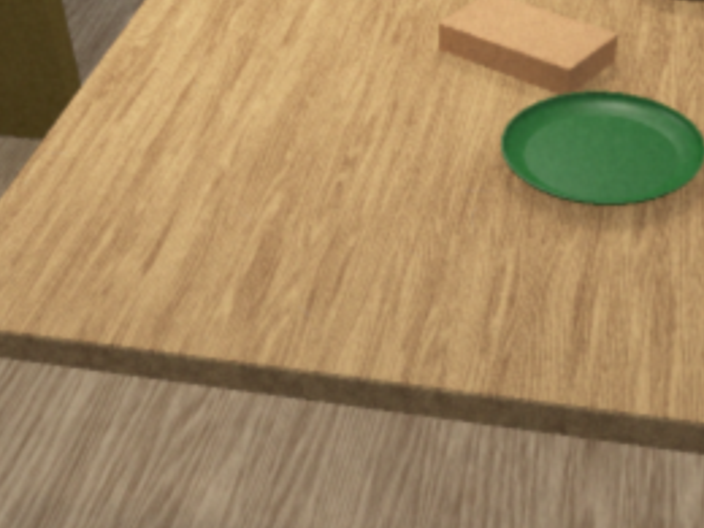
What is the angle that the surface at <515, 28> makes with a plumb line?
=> Approx. 90 degrees
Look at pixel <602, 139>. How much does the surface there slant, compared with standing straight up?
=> Approx. 90 degrees
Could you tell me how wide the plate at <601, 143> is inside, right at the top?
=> Approx. 0.16 m
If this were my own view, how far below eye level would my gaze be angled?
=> Approx. 39 degrees
